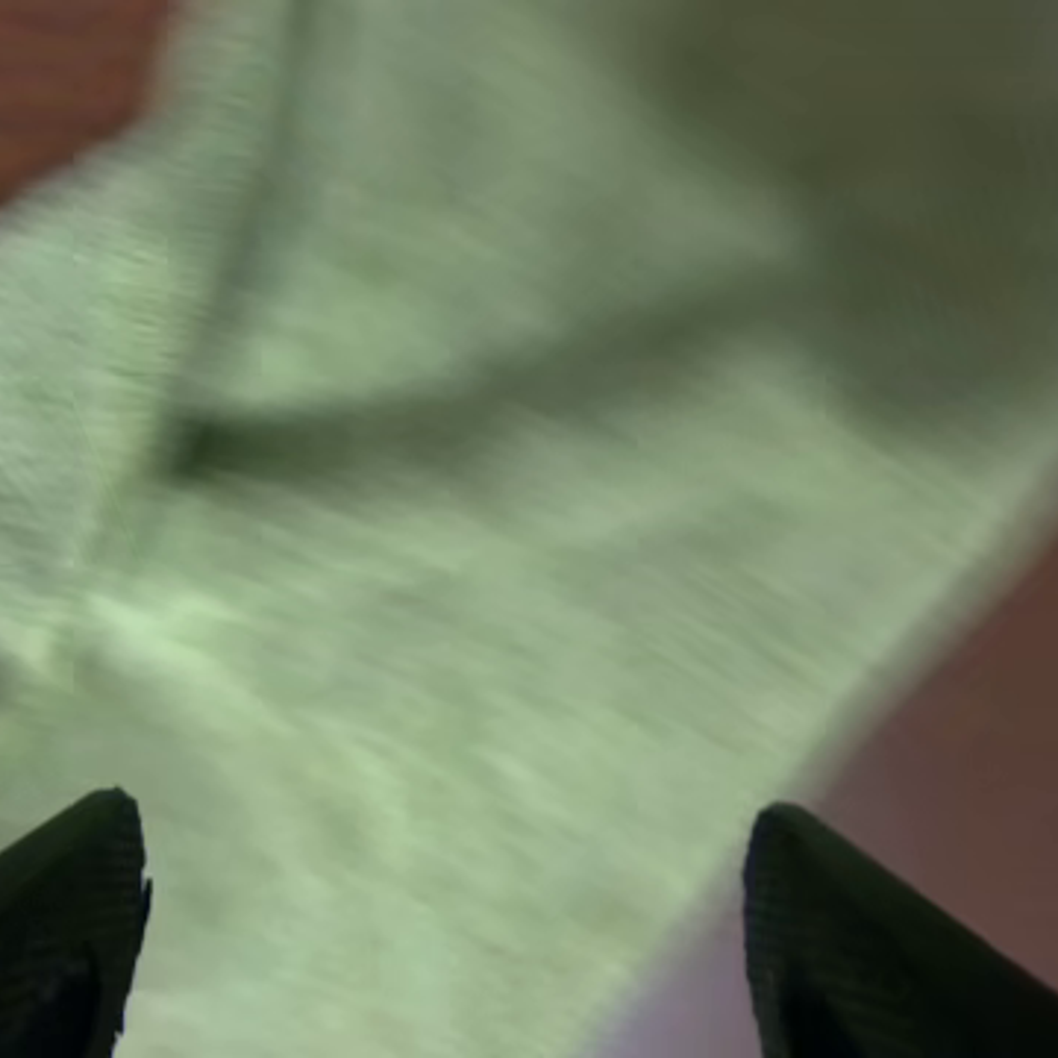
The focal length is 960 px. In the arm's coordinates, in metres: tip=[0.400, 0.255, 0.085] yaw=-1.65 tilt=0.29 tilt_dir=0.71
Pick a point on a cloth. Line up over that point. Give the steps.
Cloth: pixel (395, 495)
Spot straight below the gripper: (545, 599)
Offset right in the picture: about -0.030 m
Offset up in the picture: about 0.020 m
Picture right, in the arm's axes = (cos(yaw), sin(yaw)) = (cos(-1.65), sin(-1.65)) = (-0.079, -0.997)
Picture up, in the arm's axes = (-sin(yaw), cos(yaw)) = (0.997, -0.079)
Move = offset right * picture right + offset up * picture up = -0.030 * (-0.079, -0.997) + 0.020 * (0.997, -0.079) = (0.022, 0.028) m
Goal = tip + move = (0.400, 0.255) + (0.022, 0.028) = (0.422, 0.283) m
Distance to move = sqrt(0.022^2 + 0.028^2) = 0.036 m
Lined up already (within 0.02 m)? 0.036 >= 0.02, so no
